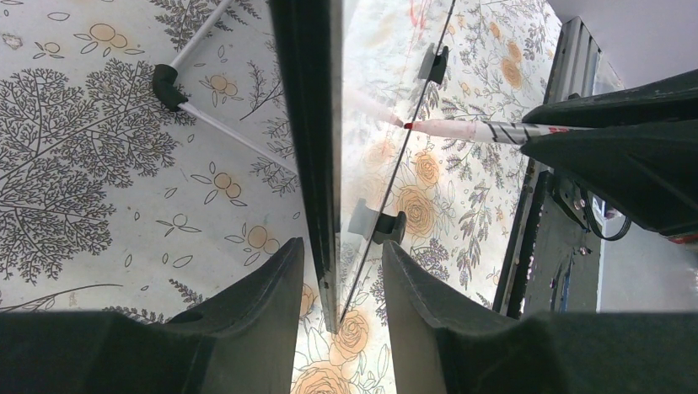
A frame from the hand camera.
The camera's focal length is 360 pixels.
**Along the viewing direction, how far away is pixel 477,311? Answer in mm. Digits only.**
75

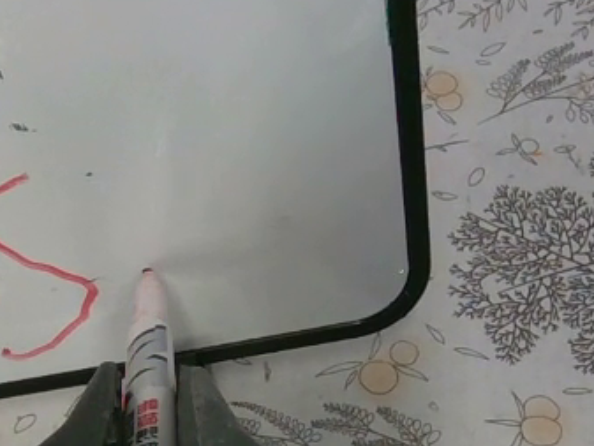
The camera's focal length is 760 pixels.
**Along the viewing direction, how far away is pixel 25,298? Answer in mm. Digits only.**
197

